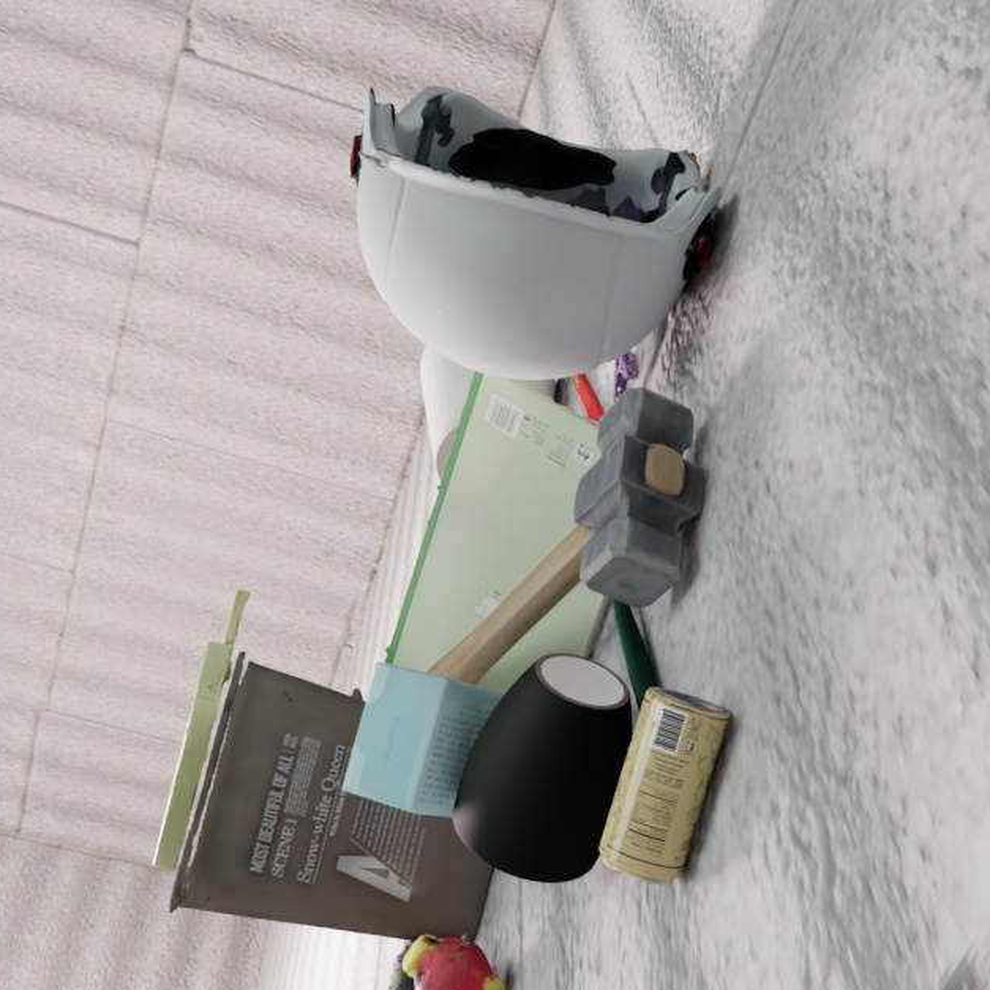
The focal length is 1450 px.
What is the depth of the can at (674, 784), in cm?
63.8
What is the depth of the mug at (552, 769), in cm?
77.4
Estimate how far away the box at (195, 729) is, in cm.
111.4
